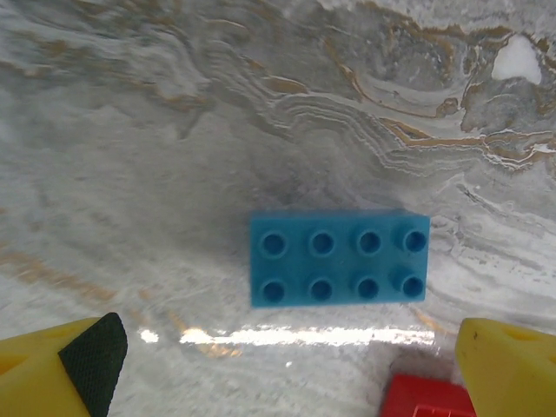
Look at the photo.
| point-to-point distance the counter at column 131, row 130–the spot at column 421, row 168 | 113 mm |
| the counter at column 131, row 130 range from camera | 124 mm |
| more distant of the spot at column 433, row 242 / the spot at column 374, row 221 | The spot at column 433, row 242 |
